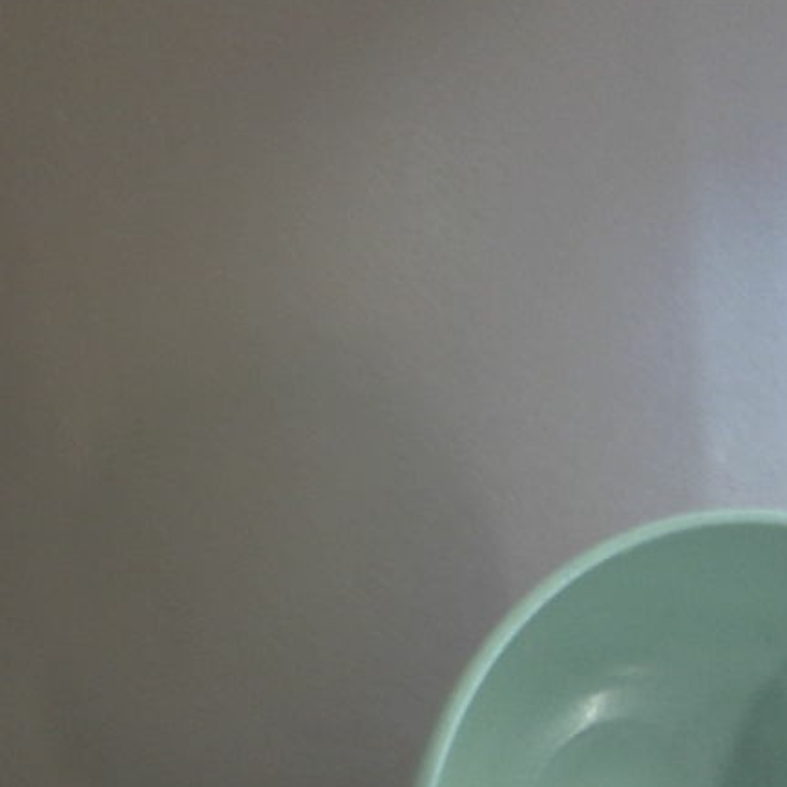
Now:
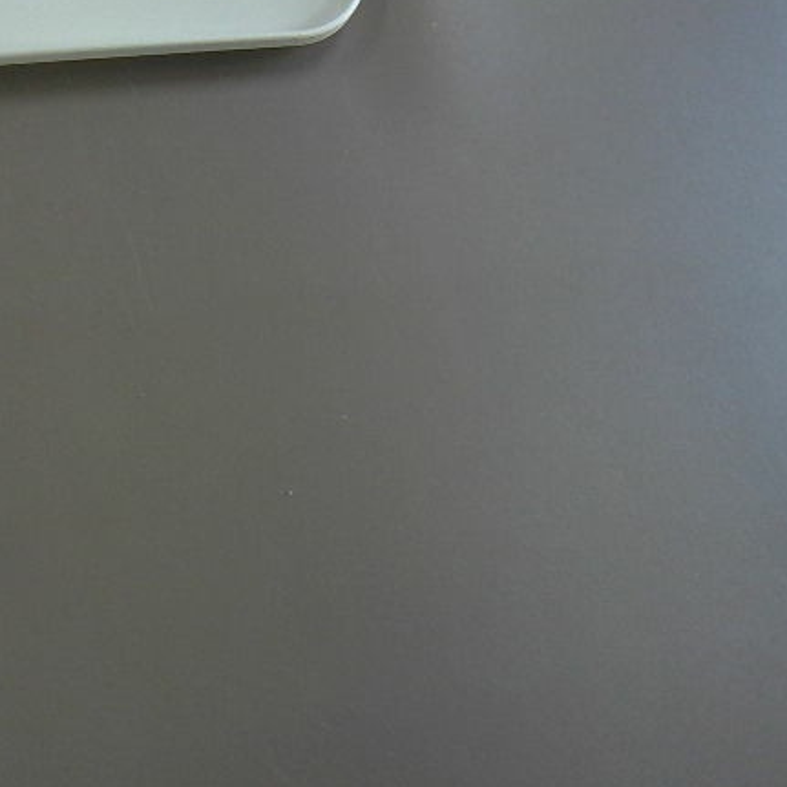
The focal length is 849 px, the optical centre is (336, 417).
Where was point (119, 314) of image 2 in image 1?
out of view
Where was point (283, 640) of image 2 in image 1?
out of view
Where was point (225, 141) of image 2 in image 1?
out of view
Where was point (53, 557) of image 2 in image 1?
out of view
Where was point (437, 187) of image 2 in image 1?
out of view
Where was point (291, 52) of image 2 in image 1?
out of view
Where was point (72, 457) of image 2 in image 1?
out of view
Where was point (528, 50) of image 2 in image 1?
out of view
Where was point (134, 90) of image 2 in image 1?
out of view
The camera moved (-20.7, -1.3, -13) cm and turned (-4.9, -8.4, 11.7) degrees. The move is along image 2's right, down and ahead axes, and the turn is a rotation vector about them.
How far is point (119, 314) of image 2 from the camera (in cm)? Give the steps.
Same point in image 1: out of view, so can't triangulate
Estimated depth: about 32.8 cm
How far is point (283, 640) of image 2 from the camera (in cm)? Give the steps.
Same point in image 1: out of view, so can't triangulate
Estimated depth: about 31.8 cm
